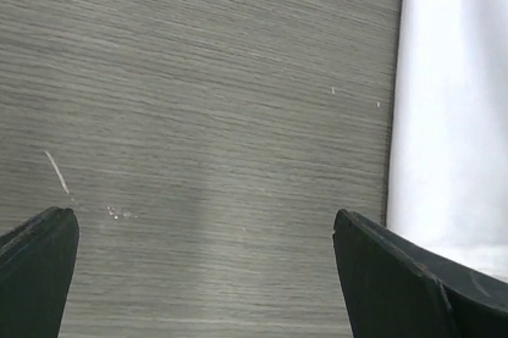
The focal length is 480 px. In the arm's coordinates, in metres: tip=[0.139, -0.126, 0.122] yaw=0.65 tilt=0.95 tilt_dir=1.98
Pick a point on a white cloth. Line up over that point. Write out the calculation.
White cloth: at (497, 186)
Going straight down, the gripper lands at: (136, 208)
Error right in the image ≈ 0.253 m
Error up in the image ≈ 0.012 m
Image right, in the arm's axes = (cos(yaw), sin(yaw)) = (cos(0.65), sin(0.65)) = (0.796, 0.605)
Image up, in the arm's axes = (-sin(yaw), cos(yaw)) = (-0.605, 0.796)
Move = error right * image right + error up * image up = 0.253 * (0.796, 0.605) + 0.012 * (-0.605, 0.796) = (0.194, 0.163) m
New position = tip + move = (0.139, -0.126) + (0.194, 0.163) = (0.333, 0.037) m
Distance to move = sqrt(0.194^2 + 0.163^2) = 0.253 m
Already lined up (within 0.02 m)? 0.253 >= 0.02, so no
